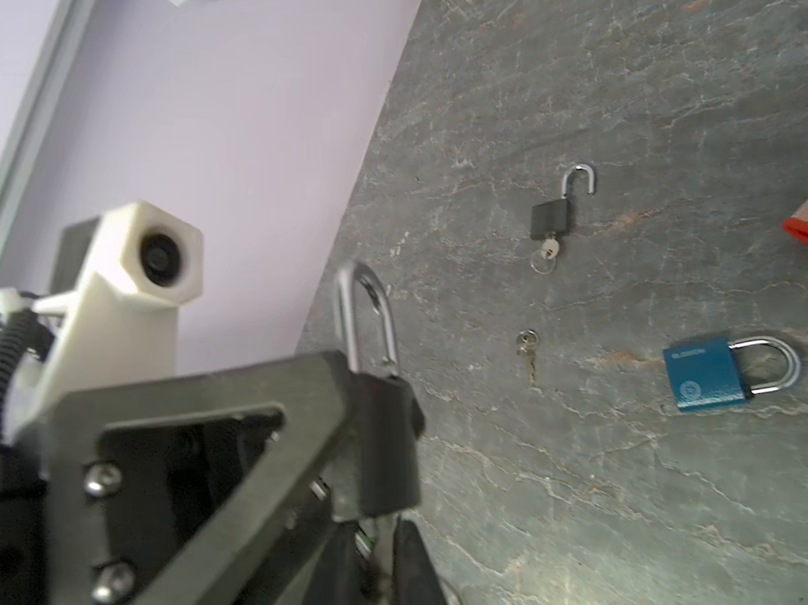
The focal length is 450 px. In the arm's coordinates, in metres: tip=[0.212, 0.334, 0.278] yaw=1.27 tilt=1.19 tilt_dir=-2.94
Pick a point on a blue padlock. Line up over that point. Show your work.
Blue padlock: at (705, 376)
Going straight down, the gripper lands at: (737, 540)
Gap right in the picture ≈ 0.013 m (measured in the arm's xy plane; from this camera angle, the point appears left of the landing spot)
Gap up in the picture ≈ 0.082 m
Picture right, in the arm's axes = (cos(yaw), sin(yaw)) = (cos(1.27), sin(1.27)) = (0.296, 0.955)
Picture up, in the arm's axes = (-sin(yaw), cos(yaw)) = (-0.955, 0.296)
Move = gap right × picture right + gap up × picture up = 0.013 × (0.296, 0.955) + 0.082 × (-0.955, 0.296) = (-0.074, 0.037) m
New position = tip + move = (0.212, 0.334) + (-0.074, 0.037) = (0.138, 0.371) m
Length of the move = √((-0.074)² + 0.037²) = 0.083 m
Lined up before the move (within 0.02 m)? 0.083 ≥ 0.02, so no
